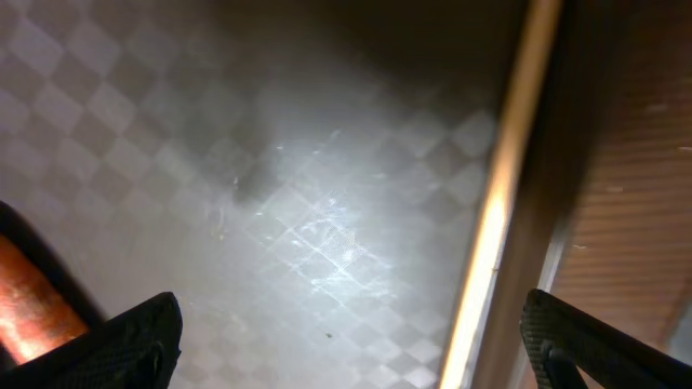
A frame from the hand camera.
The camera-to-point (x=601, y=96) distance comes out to 4.2 inches.
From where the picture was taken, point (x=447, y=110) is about 4.3 inches away.
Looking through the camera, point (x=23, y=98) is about 4.3 inches away.
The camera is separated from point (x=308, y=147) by 4.5 inches.
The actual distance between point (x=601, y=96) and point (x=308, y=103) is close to 3.6 inches.
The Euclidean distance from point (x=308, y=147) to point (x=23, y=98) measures 3.6 inches.
